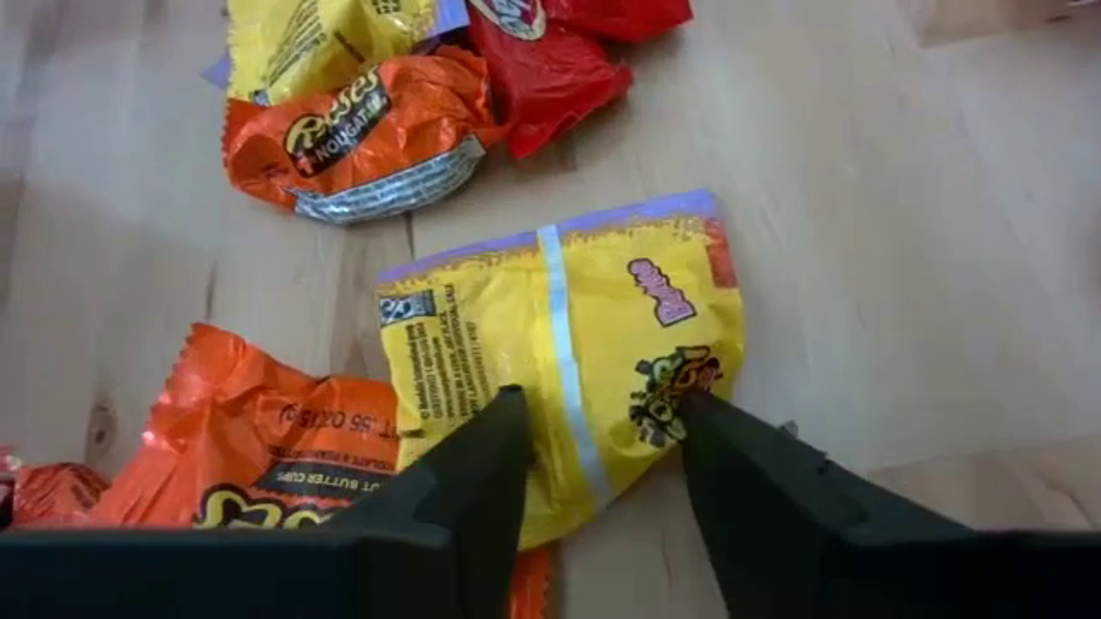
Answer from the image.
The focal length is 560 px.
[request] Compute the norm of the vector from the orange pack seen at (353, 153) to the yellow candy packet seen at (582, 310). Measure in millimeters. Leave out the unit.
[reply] 69
